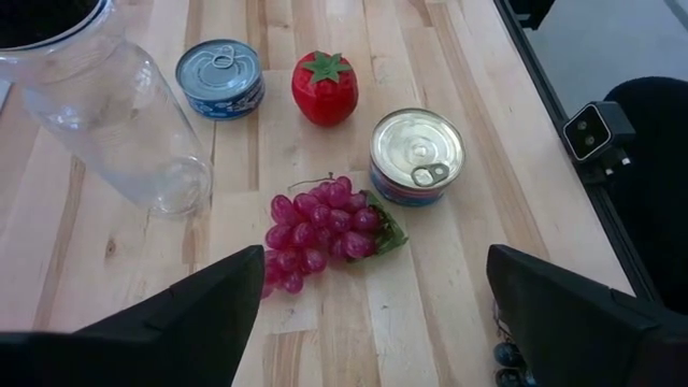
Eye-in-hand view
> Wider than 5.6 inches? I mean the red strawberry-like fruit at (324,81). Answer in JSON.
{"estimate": false}
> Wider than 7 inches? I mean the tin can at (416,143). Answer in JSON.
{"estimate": false}
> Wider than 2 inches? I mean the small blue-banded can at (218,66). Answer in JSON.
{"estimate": true}
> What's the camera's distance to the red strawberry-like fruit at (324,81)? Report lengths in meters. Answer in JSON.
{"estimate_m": 0.316}
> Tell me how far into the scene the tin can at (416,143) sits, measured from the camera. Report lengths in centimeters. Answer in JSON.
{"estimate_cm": 31.2}
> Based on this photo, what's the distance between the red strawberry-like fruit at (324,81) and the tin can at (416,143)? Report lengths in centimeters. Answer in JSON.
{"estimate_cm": 10.1}
